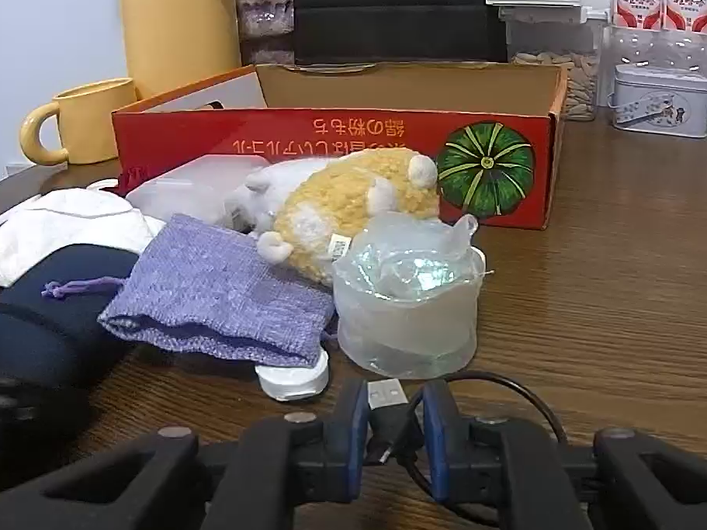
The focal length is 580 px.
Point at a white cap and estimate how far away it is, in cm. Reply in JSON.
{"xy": [281, 382], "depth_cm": 20.6}
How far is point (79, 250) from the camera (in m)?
0.25
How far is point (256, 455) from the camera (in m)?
0.08
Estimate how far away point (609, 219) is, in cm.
35.7
